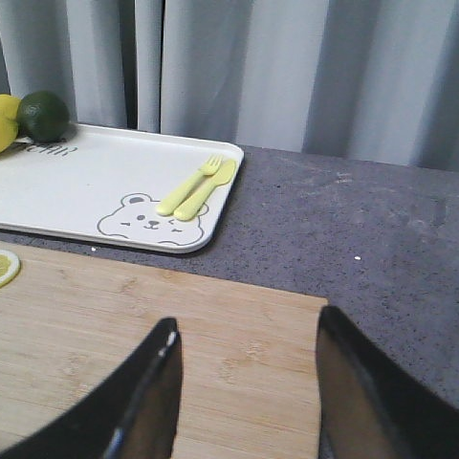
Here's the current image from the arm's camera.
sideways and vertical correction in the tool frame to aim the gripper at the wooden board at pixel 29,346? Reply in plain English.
The gripper should go 16.2 cm left and 13.9 cm down.

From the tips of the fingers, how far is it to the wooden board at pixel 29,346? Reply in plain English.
Something like 28.8 cm.

